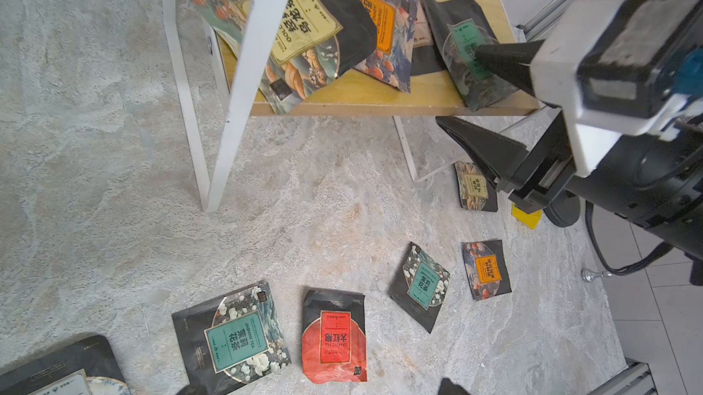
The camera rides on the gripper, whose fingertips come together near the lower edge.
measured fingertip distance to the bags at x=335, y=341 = 0.209 m
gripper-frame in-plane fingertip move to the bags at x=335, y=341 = right 0.011 m and down 0.139 m
